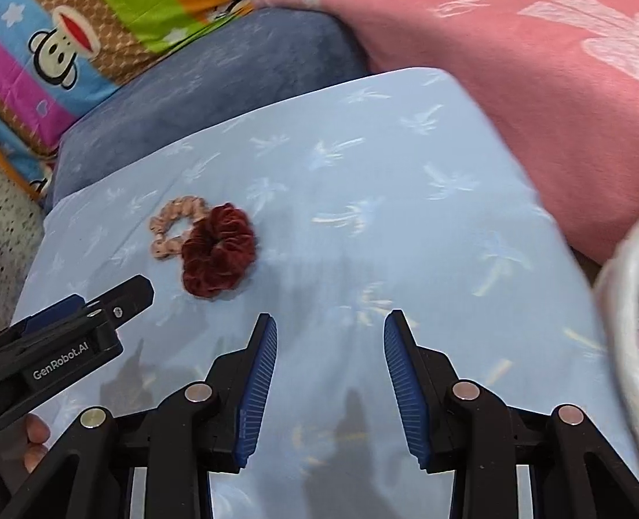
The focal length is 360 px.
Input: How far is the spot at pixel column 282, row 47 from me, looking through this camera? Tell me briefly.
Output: 24.5 inches from the camera.
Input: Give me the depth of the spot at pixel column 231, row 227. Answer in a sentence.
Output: It's roughly 11.0 inches from the lens.
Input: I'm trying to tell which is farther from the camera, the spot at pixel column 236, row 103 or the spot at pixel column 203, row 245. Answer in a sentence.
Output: The spot at pixel column 236, row 103, it's more distant.
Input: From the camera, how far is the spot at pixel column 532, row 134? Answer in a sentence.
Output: Its depth is about 13.8 inches.
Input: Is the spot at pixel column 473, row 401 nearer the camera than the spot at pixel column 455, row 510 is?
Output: nope
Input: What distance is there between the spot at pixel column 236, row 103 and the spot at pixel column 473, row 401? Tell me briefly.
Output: roughly 26.6 inches
